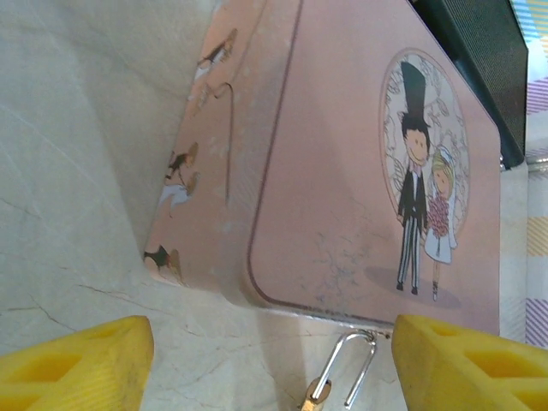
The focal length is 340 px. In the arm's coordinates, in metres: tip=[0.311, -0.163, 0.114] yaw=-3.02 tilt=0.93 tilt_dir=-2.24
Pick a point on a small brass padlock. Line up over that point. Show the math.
Small brass padlock: pixel (322, 385)
Going straight down, the gripper lands at: (135, 301)
Error right in the image ≈ 0.114 m
Error up in the image ≈ -0.062 m
Image right, in the arm's axes = (cos(yaw), sin(yaw)) = (cos(-3.02), sin(-3.02)) = (-0.993, -0.121)
Image up, in the arm's axes = (-sin(yaw), cos(yaw)) = (0.121, -0.993)
Move = error right · image right + error up · image up = 0.114 · (-0.993, -0.121) + (-0.062) · (0.121, -0.993) = (-0.121, 0.048) m
New position = tip + move = (0.311, -0.163) + (-0.121, 0.048) = (0.190, -0.115) m
Length of the move = √((-0.121)² + 0.048²) = 0.130 m
Lined up before moving (within 0.02 m)? 0.130 ≥ 0.02, so no
